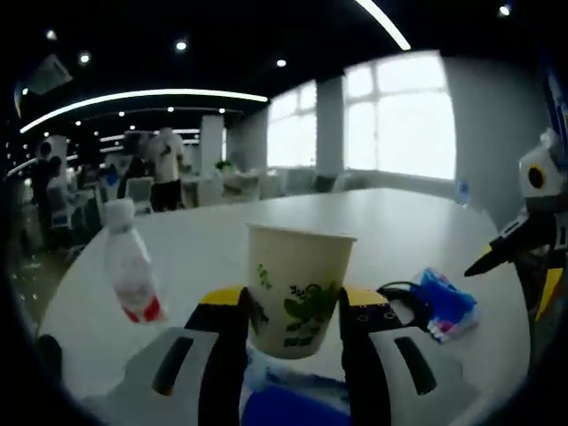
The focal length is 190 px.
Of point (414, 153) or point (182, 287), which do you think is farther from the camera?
point (414, 153)

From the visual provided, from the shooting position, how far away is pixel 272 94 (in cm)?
414.0

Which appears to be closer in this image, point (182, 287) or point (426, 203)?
point (182, 287)

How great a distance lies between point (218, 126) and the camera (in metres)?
4.998

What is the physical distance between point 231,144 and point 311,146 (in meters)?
3.498

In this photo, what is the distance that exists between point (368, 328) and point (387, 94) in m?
2.901

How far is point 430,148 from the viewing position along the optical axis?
1763mm

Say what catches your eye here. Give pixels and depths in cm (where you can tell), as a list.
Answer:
- paper cup (296,288): 8.6 cm
- coiled black cable (404,293)
- small plastic water bottle (130,262)

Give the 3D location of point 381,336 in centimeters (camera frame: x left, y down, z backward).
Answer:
(-3.4, 4.9, -5.3)

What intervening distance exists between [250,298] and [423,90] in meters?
2.768

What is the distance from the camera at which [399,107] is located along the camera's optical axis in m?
1.975

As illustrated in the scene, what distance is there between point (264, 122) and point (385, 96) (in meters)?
3.203

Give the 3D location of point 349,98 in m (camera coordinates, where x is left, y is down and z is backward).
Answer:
(-0.925, -1.775, -2.587)

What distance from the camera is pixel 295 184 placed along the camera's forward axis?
251.9cm

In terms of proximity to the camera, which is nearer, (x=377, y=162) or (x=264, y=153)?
(x=377, y=162)

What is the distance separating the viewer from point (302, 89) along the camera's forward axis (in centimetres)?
333.3

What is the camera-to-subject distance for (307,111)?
331.6cm

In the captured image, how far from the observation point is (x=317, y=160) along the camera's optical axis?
10.748ft
